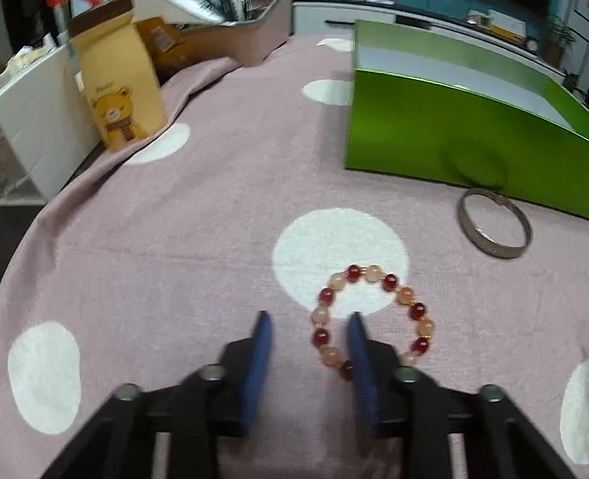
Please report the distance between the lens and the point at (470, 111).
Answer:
Roughly 13.5 centimeters
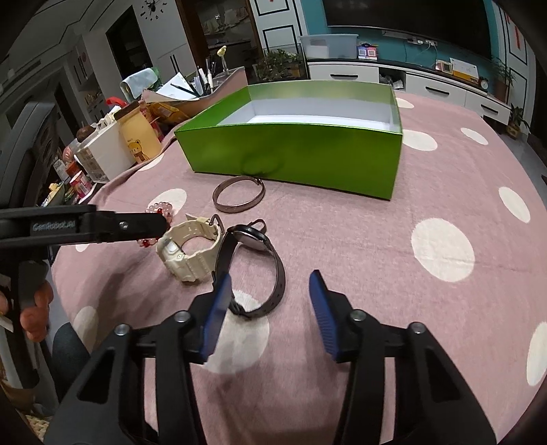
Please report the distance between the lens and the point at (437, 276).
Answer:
Roughly 12.7 centimeters
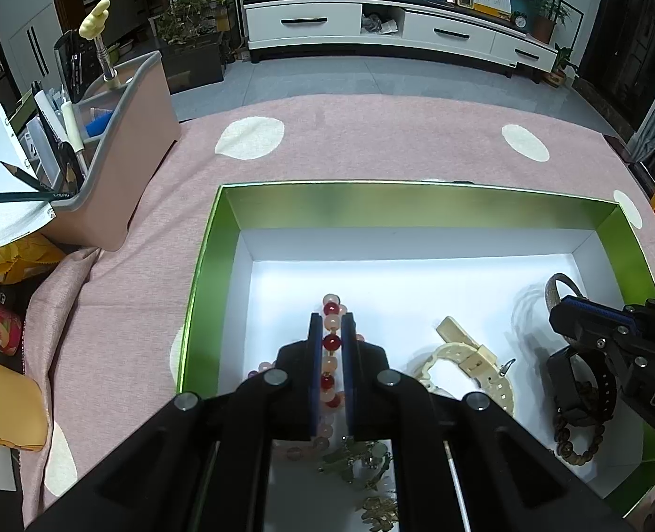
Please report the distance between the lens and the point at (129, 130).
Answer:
Roughly 18.1 centimeters
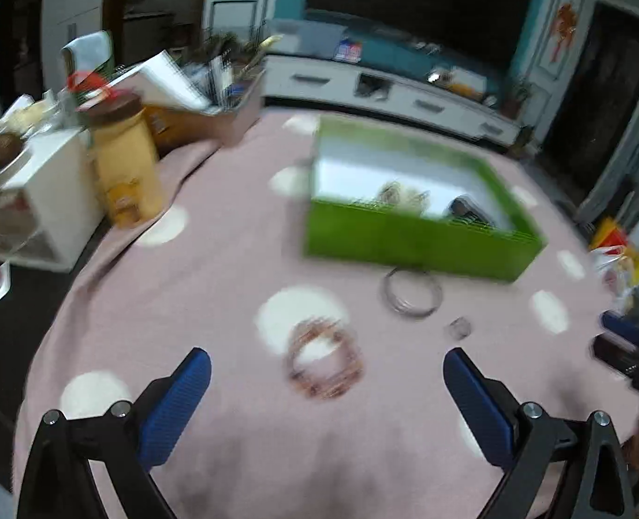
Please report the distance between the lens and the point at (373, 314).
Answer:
Roughly 25.0 centimeters
